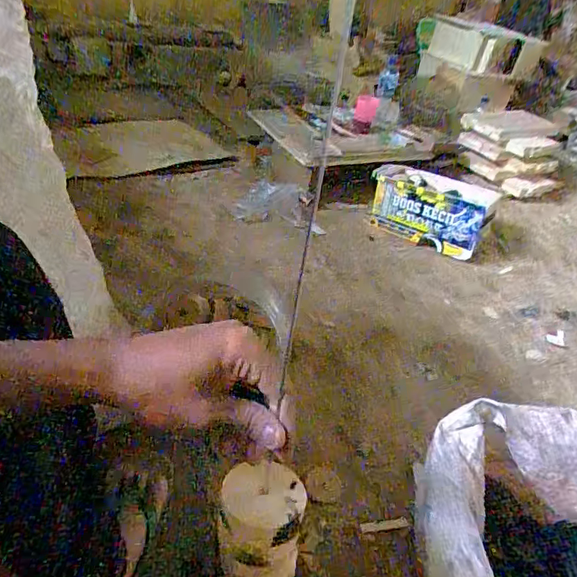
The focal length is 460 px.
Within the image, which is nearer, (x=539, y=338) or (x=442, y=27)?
(x=539, y=338)

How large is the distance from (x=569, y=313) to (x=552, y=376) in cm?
31.2

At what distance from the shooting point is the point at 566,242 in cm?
172.7

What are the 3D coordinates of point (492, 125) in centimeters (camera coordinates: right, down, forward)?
(84.8, -67.5, 189.3)

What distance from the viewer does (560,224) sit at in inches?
72.61

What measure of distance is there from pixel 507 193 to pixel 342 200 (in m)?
0.72

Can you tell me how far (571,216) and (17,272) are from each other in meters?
2.10

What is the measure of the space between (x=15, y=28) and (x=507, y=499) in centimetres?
87.9

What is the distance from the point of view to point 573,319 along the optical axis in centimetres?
133.5

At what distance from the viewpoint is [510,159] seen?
184.2 centimetres

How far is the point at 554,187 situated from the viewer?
1.97 meters

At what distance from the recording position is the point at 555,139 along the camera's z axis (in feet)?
6.26

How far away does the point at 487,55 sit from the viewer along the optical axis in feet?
6.86

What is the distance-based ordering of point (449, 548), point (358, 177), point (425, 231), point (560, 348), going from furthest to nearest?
point (358, 177) > point (425, 231) > point (560, 348) > point (449, 548)

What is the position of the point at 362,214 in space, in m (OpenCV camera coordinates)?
(0.252, -0.252, 1.558)

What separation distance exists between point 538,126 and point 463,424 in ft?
5.73

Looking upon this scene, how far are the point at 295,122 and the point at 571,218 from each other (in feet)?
4.03

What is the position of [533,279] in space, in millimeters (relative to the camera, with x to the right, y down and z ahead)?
(786, -30, 1462)

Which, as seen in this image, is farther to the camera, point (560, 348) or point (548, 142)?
point (548, 142)

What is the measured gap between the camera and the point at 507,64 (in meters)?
2.14

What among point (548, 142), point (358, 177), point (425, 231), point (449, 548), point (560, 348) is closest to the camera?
point (449, 548)

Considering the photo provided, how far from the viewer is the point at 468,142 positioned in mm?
1868

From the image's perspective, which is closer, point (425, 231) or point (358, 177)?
point (425, 231)
